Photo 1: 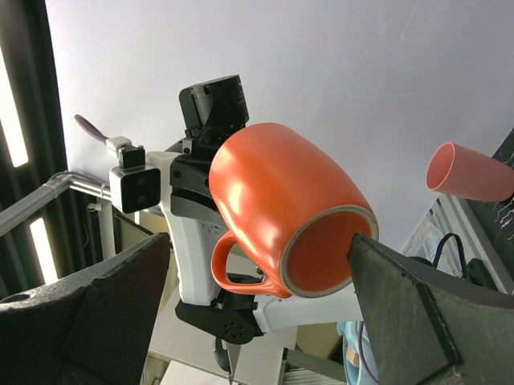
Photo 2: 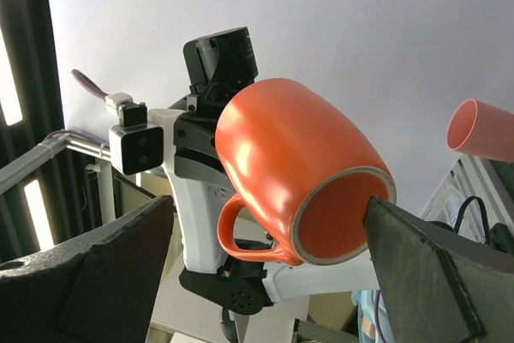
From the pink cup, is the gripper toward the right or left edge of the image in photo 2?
Left.
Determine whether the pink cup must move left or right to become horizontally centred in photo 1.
Left.
